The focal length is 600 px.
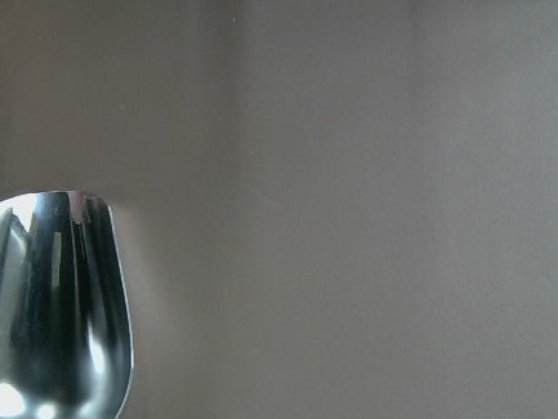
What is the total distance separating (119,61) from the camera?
0.350 m

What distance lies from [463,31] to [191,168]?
17.8 centimetres

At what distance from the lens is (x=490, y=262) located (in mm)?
335

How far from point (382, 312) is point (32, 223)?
0.198m

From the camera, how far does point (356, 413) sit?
1.075ft

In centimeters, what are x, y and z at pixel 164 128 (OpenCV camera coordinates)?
(-6.6, -4.7, 34.6)

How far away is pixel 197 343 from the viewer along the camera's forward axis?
33.3 cm

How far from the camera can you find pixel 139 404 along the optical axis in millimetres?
330

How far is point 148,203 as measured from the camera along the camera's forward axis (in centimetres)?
34.2

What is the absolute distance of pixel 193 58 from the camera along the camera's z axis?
35.0cm

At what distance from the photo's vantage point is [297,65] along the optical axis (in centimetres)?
34.9

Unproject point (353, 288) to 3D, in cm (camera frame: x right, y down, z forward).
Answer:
(4.2, 4.5, 33.5)

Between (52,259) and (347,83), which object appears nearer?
(52,259)

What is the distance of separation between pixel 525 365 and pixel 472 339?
33 mm

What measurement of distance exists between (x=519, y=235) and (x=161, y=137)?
21.3 centimetres

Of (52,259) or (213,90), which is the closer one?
(52,259)

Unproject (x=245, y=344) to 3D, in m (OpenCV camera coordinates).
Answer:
(-0.019, 0.076, 0.333)

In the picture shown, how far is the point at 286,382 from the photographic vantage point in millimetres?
330

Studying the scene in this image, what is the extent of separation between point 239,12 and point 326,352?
7.99 inches

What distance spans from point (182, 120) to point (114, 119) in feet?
0.128
